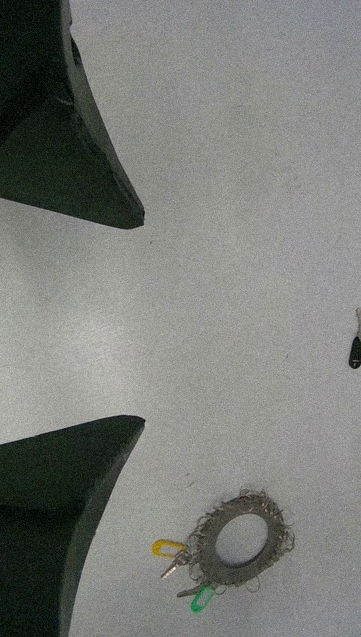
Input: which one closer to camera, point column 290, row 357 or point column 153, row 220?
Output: Point column 153, row 220.
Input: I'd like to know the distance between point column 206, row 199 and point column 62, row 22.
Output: 14.2 in.
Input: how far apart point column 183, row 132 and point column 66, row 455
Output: 15.1 in.
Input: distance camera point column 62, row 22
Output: 2.0 in.
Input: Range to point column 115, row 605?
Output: 16.6 in.
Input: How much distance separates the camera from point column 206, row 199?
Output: 15.5 in.
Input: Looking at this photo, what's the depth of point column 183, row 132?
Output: 14.9 in.
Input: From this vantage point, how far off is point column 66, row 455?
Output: 4.0 in.
